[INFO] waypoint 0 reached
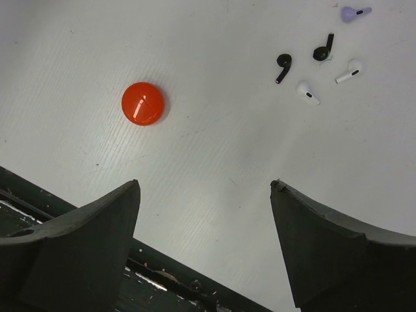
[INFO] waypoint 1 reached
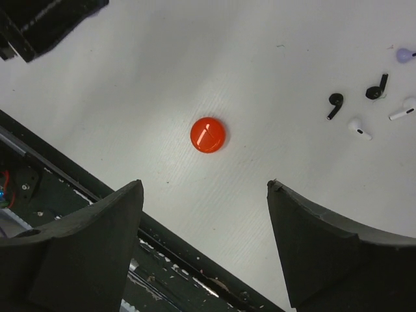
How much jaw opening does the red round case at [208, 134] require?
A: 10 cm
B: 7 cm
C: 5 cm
C
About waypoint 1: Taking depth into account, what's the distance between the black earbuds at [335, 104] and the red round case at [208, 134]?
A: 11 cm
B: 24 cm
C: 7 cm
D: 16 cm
D
